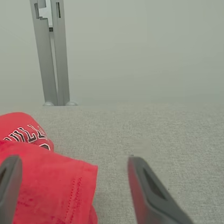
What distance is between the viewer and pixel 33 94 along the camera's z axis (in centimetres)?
76.3

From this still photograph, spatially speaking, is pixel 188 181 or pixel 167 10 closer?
pixel 188 181

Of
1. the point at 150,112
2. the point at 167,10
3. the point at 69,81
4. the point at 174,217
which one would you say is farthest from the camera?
the point at 69,81

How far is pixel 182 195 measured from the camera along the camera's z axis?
10.75 inches

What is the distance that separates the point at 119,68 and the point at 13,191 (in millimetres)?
667

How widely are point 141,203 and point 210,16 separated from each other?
687 mm

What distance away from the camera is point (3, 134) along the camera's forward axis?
0.274m

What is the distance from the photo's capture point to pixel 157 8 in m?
0.676

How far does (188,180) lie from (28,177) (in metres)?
0.176

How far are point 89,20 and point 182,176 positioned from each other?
0.502 m

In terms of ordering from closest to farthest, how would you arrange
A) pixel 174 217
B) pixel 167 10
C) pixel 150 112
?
1. pixel 174 217
2. pixel 150 112
3. pixel 167 10

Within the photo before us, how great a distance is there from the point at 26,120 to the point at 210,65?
22.80 inches

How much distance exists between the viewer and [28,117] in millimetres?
298

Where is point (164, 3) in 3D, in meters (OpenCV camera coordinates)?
(0.117, -0.251, 0.672)

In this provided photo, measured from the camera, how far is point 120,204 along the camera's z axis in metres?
0.257

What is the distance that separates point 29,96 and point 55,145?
0.468 metres

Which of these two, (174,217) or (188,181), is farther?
(188,181)

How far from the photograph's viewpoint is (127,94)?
0.773 meters

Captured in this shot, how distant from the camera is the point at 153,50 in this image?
72.2 cm

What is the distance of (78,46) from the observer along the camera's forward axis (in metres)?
0.708

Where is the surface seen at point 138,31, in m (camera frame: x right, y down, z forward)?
(0.062, -0.196, 0.698)

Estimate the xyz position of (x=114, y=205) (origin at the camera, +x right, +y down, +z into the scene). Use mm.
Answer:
(2, 91, 254)

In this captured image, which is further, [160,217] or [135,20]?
[135,20]
